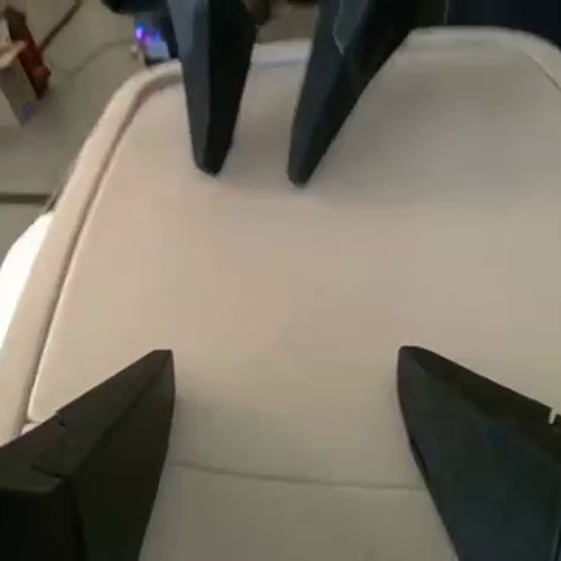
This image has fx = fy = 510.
- Along the gripper's pointing direction, how far is the fingertip plane from the closed lid @ (359, 265)?
- 3.2 cm in the pointing direction.
- Find how much the closed lid @ (359, 265) is above or below the end effector axis, per the wrist camera.
- A correction of 1.4 cm up.
- L/R offset to the closed lid @ (359, 265) from the tips?
- Probably 2.2 cm right.
